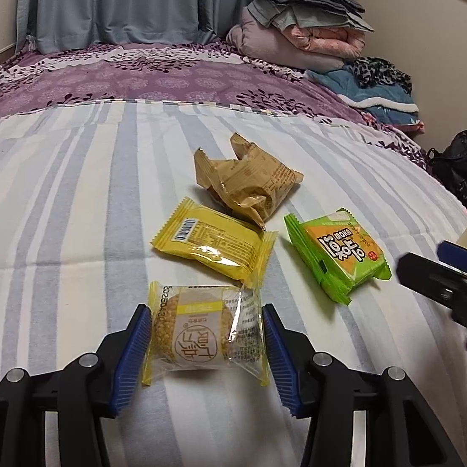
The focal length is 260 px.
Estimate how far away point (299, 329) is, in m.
0.149
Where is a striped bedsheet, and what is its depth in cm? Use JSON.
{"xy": [10, 249], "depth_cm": 15.5}
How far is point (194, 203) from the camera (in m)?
0.198
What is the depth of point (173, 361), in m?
0.114
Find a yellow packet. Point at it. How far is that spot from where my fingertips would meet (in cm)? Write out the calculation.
Where the fingertips would meet: pixel (202, 313), depth ~ 13.1 cm
Yellow packet: pixel (197, 232), depth ~ 17.4 cm
Ahead = object depth - fingertip depth = 17.4 - 13.1 = 4.3 cm
Right of the fingertips ~ -0.3 cm
Down from the fingertips ~ -4.3 cm
Total distance = sqrt(ahead**2 + right**2 + down**2) = sqrt(4.3**2 + (-0.3)**2 + (-4.3)**2) = 6.1 cm
